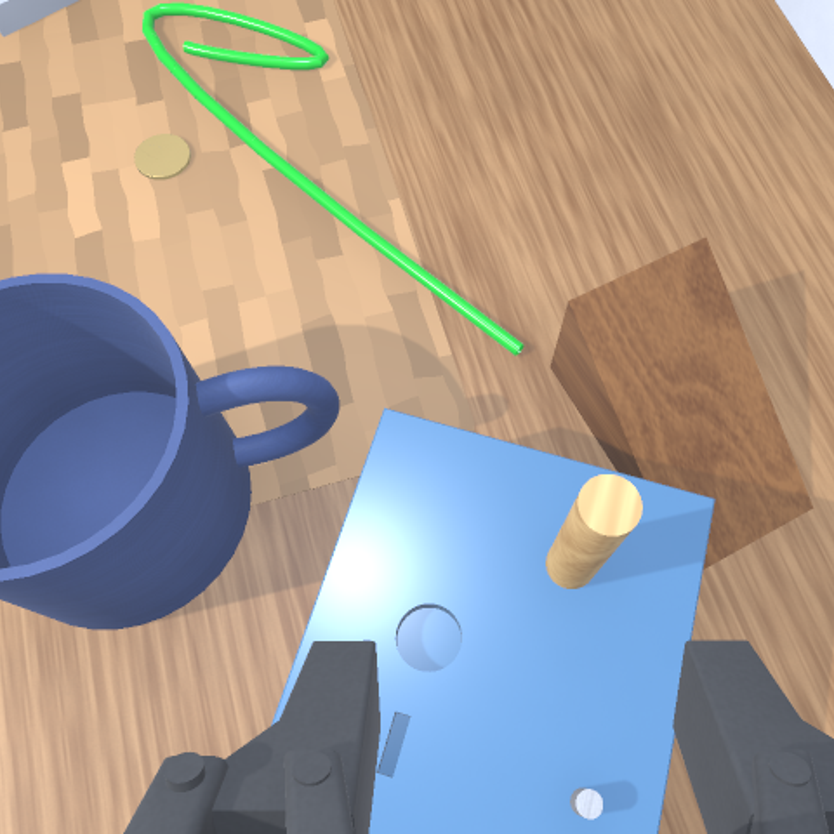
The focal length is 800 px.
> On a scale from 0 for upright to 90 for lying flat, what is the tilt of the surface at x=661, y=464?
around 62 deg
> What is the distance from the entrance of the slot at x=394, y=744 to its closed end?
around 0.005 meters
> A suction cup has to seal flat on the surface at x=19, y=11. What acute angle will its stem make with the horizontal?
around 0 deg
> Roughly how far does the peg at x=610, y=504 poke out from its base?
around 0.054 meters
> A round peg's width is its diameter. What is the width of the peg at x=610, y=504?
around 0.013 meters
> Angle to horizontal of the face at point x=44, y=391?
around 90 deg
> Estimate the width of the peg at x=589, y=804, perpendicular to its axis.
around 0.006 meters
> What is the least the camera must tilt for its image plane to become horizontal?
around 23 deg
